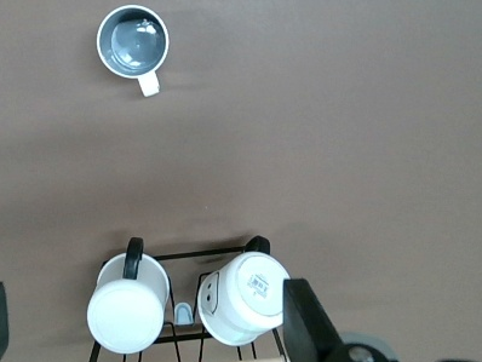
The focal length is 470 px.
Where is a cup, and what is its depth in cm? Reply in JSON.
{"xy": [131, 34], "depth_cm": 61.2}
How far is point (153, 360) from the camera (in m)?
0.627
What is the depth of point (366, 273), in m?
0.666
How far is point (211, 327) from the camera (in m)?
0.557
